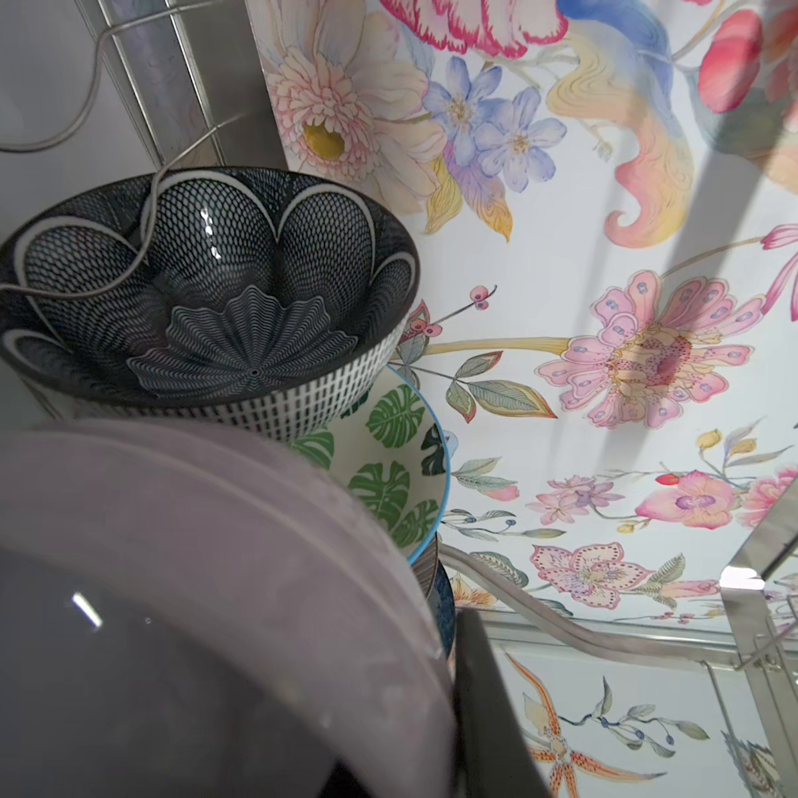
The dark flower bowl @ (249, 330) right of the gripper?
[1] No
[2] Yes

1

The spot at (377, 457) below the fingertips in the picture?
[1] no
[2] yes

1

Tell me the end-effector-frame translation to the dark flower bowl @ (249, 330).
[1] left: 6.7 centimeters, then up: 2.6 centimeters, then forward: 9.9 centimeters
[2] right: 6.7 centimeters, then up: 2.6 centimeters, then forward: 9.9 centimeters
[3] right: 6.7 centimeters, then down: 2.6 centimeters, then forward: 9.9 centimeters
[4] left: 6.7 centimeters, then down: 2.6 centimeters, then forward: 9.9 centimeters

1

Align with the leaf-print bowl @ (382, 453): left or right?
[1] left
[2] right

1

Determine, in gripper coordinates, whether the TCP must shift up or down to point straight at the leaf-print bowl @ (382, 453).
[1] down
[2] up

1

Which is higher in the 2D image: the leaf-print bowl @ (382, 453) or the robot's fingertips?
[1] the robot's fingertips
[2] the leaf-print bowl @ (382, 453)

2

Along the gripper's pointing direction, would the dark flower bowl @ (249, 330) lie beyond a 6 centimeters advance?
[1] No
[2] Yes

2

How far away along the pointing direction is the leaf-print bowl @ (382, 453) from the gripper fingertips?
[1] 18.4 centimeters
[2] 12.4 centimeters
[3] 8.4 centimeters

2

